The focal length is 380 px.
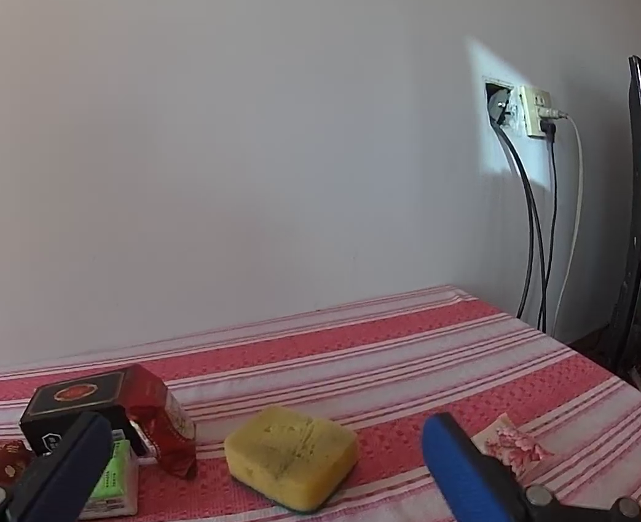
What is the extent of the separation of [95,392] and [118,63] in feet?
1.131

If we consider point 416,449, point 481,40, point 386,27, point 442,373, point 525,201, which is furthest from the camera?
point 525,201

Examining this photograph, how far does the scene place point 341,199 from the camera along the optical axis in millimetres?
464

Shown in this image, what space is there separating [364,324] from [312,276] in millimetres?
91

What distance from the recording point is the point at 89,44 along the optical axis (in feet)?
1.033

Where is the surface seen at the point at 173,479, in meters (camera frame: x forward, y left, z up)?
(0.203, 0.094, -0.143)

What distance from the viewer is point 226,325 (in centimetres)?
44.8

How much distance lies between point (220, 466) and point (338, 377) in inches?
5.49

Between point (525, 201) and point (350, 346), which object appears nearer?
point (350, 346)

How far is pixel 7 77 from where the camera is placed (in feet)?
0.930

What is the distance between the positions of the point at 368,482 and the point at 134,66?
44.8cm

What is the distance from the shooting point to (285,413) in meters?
0.231

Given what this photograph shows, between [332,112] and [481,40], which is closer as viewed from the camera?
[332,112]

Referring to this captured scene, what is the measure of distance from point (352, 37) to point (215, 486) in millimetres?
496

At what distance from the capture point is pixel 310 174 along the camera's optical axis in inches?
17.47

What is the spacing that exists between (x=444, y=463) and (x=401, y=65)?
0.490m

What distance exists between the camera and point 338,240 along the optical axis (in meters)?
0.474

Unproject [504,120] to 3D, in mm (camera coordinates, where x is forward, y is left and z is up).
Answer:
(535, -305, 233)

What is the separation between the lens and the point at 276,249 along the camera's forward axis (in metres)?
0.449

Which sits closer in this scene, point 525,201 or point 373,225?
point 373,225

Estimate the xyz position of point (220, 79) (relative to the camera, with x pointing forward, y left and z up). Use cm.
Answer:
(38.2, 10.4, 20.9)

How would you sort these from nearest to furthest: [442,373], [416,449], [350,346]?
[416,449] → [442,373] → [350,346]

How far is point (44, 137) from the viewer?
32.2 centimetres
